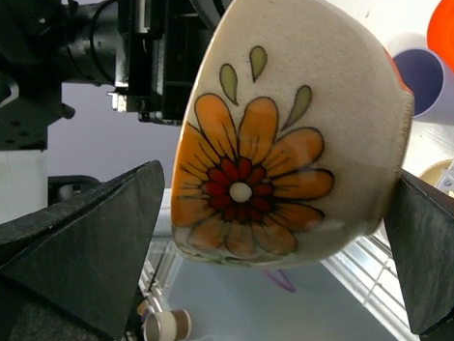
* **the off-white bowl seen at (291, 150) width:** 7cm
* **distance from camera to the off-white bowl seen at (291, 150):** 11cm
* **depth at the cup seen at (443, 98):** 43cm
